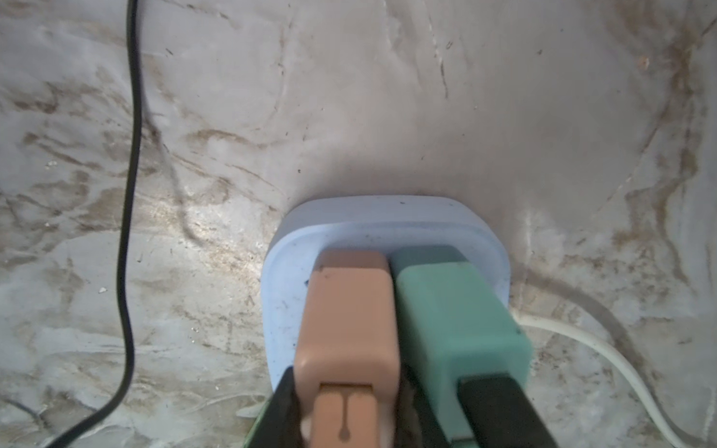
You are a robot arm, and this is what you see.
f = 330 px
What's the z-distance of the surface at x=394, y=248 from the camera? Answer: 0.117 m
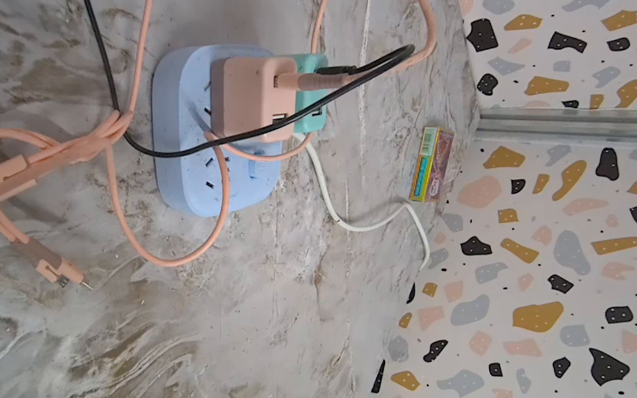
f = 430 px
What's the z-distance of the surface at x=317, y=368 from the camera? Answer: 0.501 m
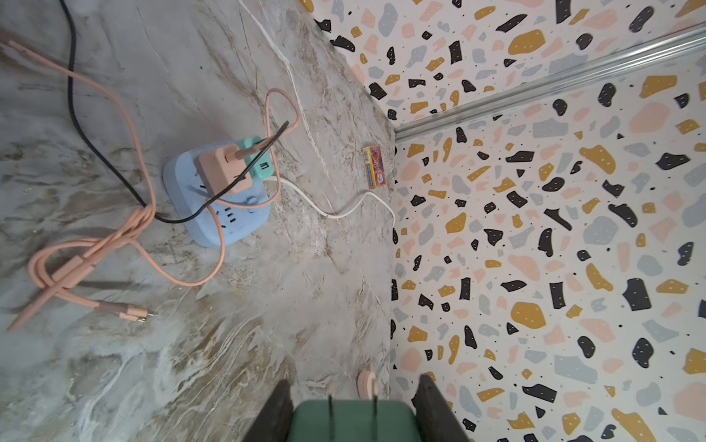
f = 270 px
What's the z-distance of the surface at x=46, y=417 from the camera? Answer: 0.186 m
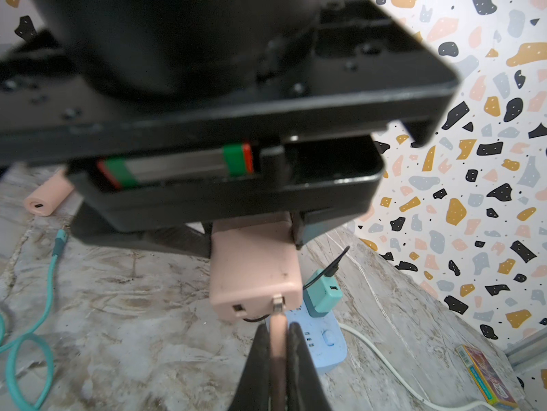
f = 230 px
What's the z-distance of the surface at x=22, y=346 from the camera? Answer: 0.183 m
